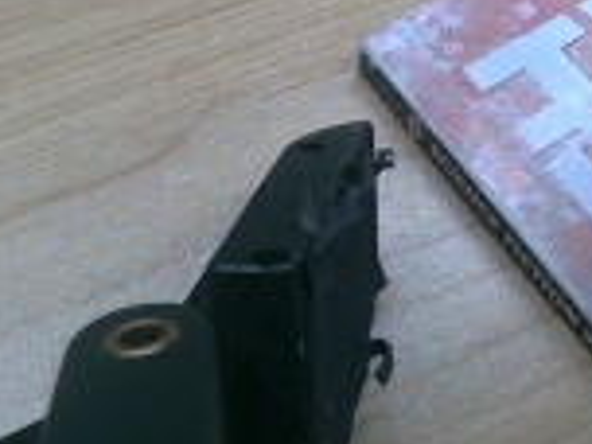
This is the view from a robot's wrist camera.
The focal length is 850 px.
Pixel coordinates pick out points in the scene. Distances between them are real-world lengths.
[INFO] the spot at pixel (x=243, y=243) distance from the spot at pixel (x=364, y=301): 2.0 centimetres.
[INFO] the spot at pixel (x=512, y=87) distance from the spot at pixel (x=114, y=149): 5.5 centimetres.
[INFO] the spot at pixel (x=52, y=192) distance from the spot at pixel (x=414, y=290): 4.9 centimetres.
